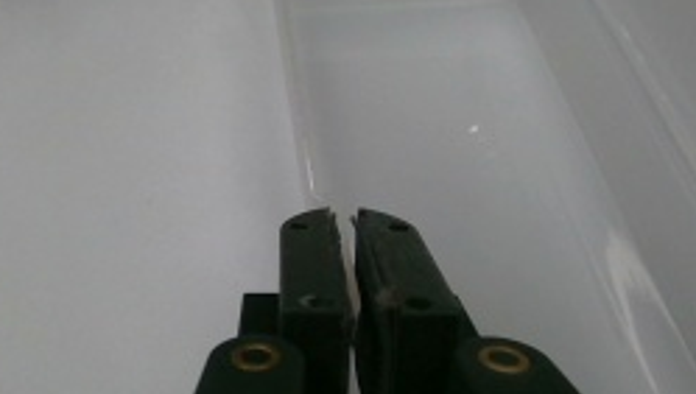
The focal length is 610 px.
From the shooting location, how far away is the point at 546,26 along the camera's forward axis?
0.165 m

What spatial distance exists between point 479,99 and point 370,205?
0.045 metres

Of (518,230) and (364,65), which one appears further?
(364,65)

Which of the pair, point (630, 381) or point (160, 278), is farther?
point (160, 278)

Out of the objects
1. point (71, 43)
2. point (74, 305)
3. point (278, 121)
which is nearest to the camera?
point (74, 305)

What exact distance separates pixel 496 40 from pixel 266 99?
0.063m

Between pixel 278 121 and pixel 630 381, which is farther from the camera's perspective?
pixel 278 121

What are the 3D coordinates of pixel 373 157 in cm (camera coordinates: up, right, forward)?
(0.9, 0.6, 15.1)

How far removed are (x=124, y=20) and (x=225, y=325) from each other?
0.111 meters

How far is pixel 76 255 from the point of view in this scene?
14.2 centimetres

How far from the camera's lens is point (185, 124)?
16.2cm

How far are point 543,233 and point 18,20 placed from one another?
175 millimetres

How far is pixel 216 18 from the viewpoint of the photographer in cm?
18.5

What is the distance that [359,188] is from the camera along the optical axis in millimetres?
142

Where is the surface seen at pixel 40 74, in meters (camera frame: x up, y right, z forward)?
(0.038, -0.094, 0.178)

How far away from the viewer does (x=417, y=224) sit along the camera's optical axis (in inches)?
5.46

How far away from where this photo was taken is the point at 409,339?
0.229 feet

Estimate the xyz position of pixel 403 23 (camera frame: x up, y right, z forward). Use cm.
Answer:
(4.9, 1.5, 17.6)

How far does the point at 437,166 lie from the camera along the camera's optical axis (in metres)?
0.149

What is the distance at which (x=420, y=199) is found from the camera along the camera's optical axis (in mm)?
142

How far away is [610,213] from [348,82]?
0.072 m

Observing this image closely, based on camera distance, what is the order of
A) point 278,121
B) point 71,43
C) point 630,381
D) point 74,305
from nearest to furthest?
point 630,381, point 74,305, point 278,121, point 71,43

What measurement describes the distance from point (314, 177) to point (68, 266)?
2.51 inches
